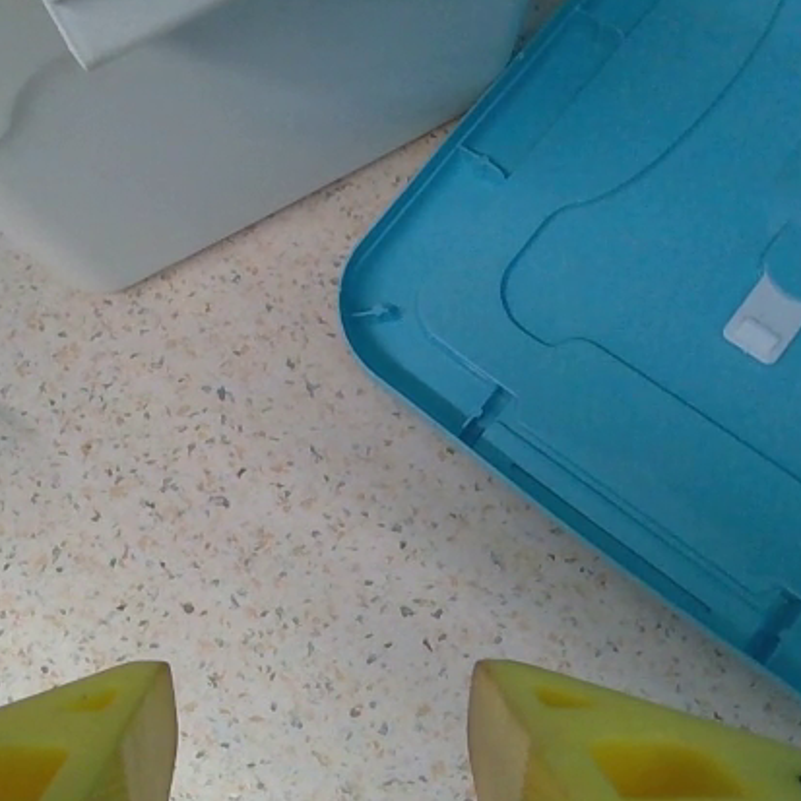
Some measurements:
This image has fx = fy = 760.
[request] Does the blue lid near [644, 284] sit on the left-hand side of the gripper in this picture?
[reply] No.
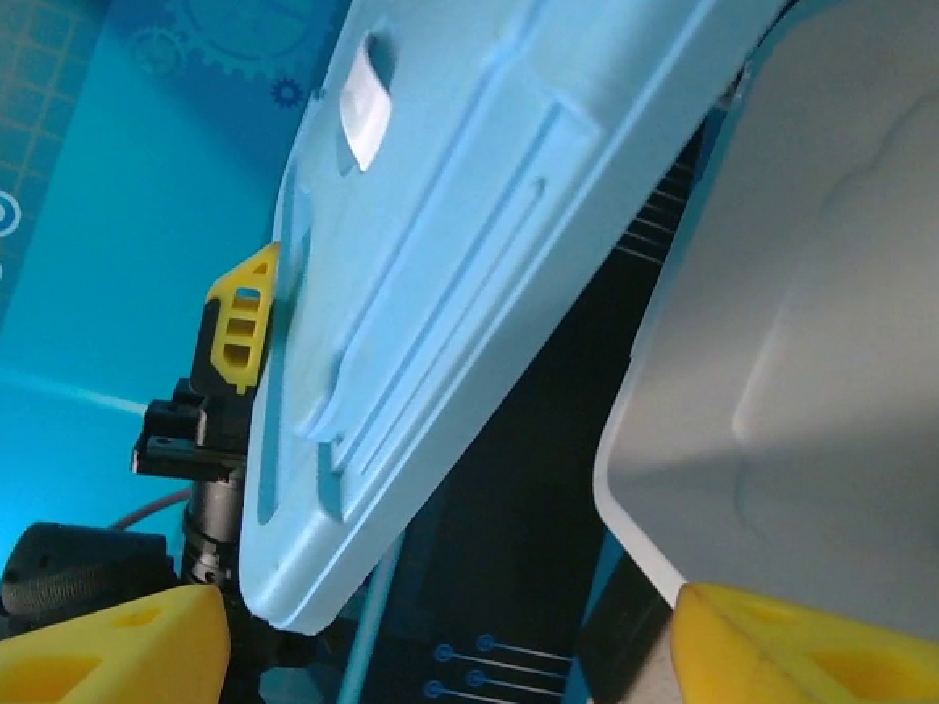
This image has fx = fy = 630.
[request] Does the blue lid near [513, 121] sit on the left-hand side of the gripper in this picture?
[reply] No.
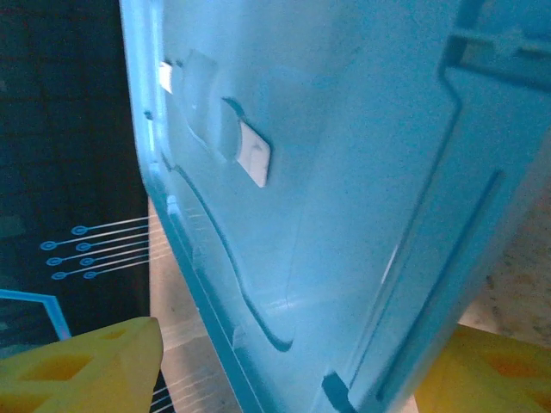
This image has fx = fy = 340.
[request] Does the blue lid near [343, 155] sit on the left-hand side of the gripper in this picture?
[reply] No.
